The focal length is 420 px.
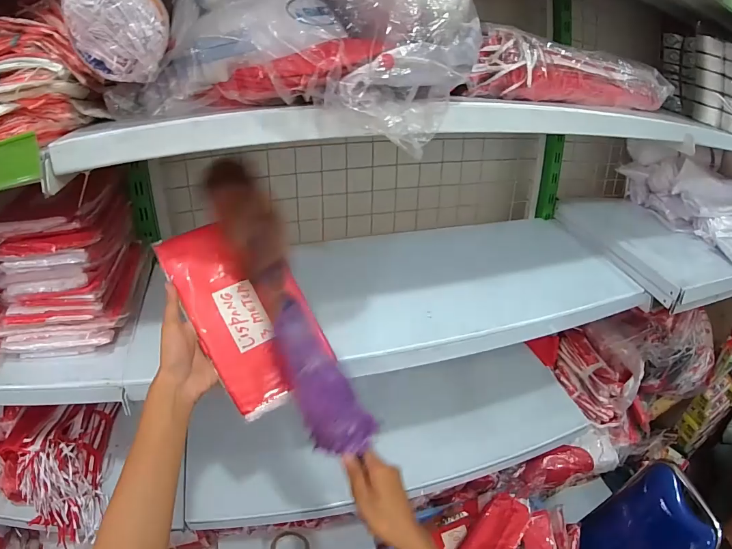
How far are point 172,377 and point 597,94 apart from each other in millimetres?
662

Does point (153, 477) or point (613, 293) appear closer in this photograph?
point (153, 477)

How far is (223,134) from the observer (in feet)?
1.11

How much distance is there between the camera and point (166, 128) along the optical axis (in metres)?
0.32

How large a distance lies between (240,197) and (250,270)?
83 mm

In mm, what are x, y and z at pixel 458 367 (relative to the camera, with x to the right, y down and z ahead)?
(232, 227, 1002)

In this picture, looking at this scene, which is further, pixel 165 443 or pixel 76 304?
pixel 76 304

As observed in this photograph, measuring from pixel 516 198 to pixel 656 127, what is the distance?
1.505 feet

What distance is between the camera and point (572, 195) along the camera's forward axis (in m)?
1.03

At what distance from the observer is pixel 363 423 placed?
433 mm

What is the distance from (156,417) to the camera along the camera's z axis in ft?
1.20

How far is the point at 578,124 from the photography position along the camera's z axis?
435 mm

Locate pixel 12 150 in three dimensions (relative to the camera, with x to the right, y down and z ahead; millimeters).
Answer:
(-313, -111, 266)

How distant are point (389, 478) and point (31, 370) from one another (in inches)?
19.51

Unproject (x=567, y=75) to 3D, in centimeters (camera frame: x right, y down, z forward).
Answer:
(27.3, -24.9, 45.8)

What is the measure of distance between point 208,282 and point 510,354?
819 millimetres

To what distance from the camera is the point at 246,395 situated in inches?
17.56

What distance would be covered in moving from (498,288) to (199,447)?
673 millimetres

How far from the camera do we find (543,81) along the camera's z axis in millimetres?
448

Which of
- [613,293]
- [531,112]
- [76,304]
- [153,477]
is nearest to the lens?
[153,477]

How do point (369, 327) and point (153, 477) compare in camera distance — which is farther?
point (369, 327)

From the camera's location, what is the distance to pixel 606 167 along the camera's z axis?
995mm

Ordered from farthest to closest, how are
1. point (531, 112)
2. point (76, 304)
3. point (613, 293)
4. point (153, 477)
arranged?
point (613, 293)
point (76, 304)
point (531, 112)
point (153, 477)
